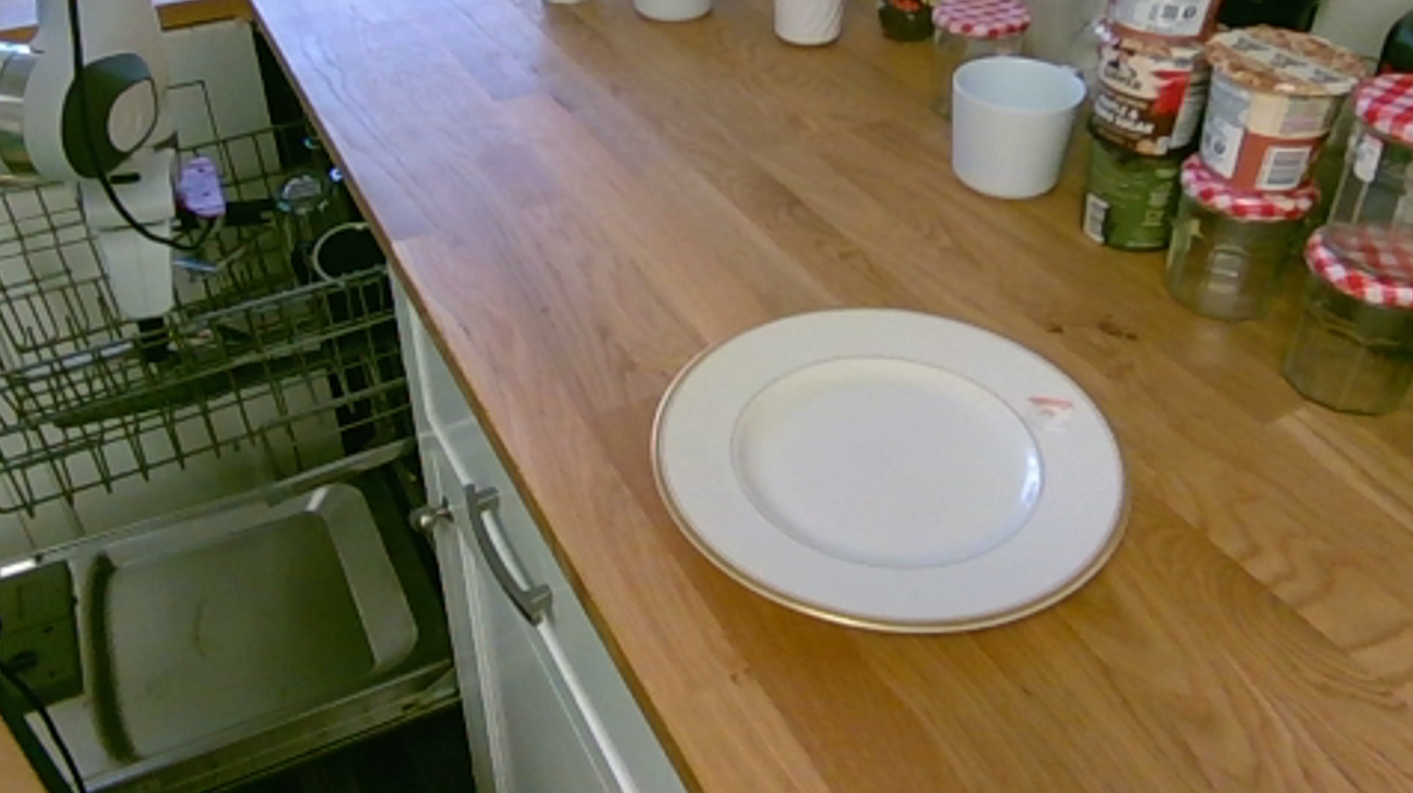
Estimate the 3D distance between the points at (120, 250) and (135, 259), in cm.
1.2
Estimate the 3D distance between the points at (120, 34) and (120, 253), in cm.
16.8
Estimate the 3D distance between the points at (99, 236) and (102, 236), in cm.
0.2
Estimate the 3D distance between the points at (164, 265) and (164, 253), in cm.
1.0
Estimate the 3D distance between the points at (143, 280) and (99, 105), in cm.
16.1
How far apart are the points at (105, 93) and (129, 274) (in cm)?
16.0
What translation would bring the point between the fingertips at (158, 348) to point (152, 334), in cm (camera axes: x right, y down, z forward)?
0.6, -1.5, -2.3
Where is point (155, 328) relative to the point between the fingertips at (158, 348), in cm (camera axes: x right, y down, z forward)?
1.0, -2.0, -2.6
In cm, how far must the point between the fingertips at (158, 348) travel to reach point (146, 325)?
4.0
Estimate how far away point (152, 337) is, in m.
1.015
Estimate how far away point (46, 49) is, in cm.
80.2
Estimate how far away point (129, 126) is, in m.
0.828
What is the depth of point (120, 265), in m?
0.885
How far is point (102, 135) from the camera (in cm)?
80.1
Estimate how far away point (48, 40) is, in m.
0.806
